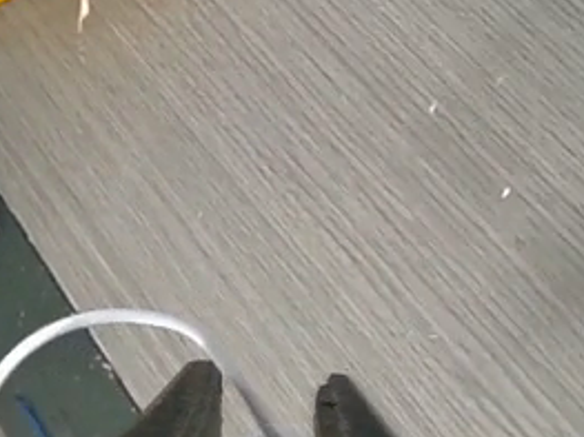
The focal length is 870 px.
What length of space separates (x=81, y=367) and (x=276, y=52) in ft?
0.54

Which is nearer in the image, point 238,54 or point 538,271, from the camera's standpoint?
point 538,271

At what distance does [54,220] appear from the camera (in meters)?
0.38

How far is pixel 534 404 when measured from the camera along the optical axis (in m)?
0.25

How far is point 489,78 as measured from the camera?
0.25 meters

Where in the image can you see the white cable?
[94,316]

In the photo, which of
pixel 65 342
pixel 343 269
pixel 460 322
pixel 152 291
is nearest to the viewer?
pixel 460 322

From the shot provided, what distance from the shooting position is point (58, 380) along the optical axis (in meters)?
0.38

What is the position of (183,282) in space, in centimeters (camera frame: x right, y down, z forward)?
(-4.2, 2.5, 33.1)

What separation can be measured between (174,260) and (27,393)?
117mm

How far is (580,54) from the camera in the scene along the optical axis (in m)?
0.24

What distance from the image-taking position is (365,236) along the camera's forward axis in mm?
280

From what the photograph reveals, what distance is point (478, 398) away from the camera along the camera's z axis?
0.26m

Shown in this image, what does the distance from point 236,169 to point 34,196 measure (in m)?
0.12

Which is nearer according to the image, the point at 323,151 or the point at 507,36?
the point at 507,36

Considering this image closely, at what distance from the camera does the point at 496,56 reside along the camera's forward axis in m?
0.25

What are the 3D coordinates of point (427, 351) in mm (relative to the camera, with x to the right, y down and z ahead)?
(42, 41, 268)

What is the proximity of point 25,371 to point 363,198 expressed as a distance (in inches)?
7.92
